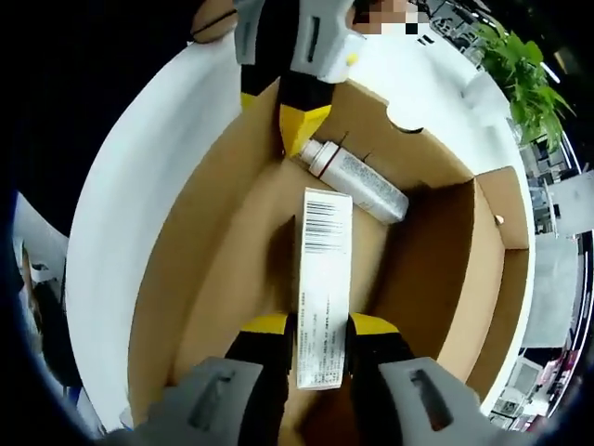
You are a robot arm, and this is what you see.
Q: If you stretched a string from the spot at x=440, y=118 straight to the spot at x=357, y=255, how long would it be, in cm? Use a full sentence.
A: The real-world distance between the spot at x=440, y=118 and the spot at x=357, y=255 is approximately 30.9 centimetres.
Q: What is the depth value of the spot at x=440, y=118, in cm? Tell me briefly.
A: The scene depth at the spot at x=440, y=118 is 25.6 centimetres.
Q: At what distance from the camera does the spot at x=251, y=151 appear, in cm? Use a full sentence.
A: The spot at x=251, y=151 lies at roughly 11.3 centimetres from the camera.
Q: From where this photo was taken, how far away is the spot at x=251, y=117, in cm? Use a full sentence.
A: In this image, the depth of the spot at x=251, y=117 is roughly 8.7 centimetres.
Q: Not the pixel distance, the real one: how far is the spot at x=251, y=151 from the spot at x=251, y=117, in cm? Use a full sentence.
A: In the real scene, the spot at x=251, y=151 and the spot at x=251, y=117 are separated by 2.9 centimetres, point to point.
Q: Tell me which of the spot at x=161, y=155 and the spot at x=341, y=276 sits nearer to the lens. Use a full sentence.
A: From the camera's viewpoint, the closer of the spot at x=161, y=155 and the spot at x=341, y=276 is the spot at x=341, y=276.
